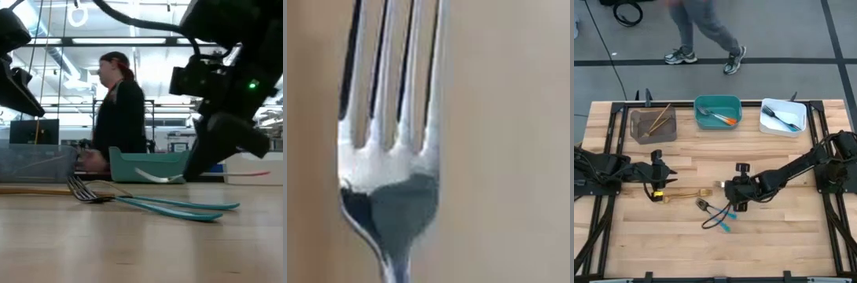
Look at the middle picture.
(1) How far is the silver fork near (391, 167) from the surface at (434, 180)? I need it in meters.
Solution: 0.009 meters
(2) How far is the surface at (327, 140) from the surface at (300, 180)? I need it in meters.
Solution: 0.012 meters
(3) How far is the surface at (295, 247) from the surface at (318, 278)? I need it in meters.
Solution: 0.009 meters
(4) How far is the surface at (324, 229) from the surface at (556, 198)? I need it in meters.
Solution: 0.066 meters
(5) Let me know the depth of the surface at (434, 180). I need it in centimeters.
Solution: 11.9 centimeters
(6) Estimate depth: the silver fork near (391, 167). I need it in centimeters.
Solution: 11.6 centimeters
